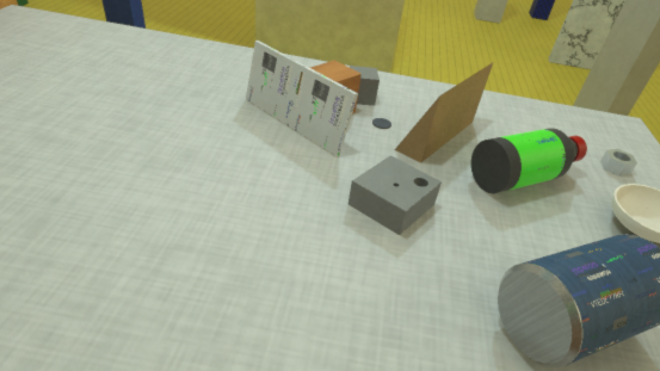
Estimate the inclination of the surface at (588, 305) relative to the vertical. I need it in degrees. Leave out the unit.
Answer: 56
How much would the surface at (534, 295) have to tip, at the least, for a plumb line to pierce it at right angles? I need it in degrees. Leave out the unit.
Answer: 90
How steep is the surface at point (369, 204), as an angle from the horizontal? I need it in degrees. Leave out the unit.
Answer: 90
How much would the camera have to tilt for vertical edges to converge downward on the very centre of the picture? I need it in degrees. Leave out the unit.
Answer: 53
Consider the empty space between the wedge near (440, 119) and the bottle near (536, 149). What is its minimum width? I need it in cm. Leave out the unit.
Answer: 4.6
